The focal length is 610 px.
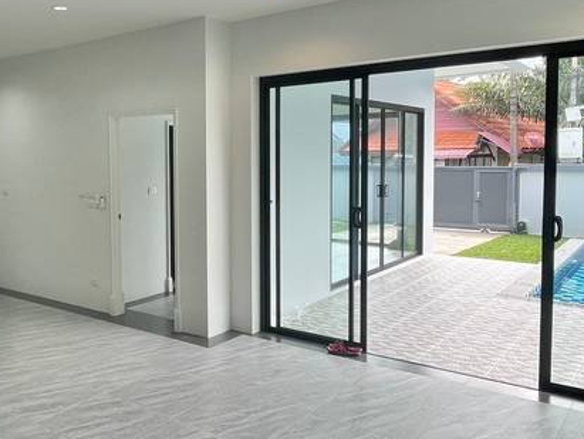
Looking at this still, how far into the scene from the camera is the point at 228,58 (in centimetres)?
550

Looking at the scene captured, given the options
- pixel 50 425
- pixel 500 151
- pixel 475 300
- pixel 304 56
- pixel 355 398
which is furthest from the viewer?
pixel 500 151

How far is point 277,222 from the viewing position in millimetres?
5690

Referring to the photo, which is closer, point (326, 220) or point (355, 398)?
point (355, 398)

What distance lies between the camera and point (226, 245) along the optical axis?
5.62 m

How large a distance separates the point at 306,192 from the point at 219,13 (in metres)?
1.86

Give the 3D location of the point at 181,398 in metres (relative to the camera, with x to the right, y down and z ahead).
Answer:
(-0.77, 1.19, 4.10)

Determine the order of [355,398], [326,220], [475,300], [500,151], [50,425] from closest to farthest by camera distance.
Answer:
[50,425], [355,398], [326,220], [475,300], [500,151]

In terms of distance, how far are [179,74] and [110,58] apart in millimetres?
921

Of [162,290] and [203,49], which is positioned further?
[162,290]

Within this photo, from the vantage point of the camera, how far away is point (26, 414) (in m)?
3.66

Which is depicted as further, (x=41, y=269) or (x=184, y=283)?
(x=41, y=269)

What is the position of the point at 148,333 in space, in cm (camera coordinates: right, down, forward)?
(-136, 105, 555)

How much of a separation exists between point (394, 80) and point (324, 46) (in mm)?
3341

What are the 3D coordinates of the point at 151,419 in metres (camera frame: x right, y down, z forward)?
(-0.89, 1.23, 3.73)

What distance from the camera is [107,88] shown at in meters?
5.82

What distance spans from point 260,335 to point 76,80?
3.19 m

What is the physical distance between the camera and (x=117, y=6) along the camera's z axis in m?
4.59

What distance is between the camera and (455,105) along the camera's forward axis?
15.4 m

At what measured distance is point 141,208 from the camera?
6.48 metres

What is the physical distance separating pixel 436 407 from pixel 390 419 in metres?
0.40

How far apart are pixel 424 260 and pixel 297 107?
15.2 feet

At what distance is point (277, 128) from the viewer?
5608 millimetres
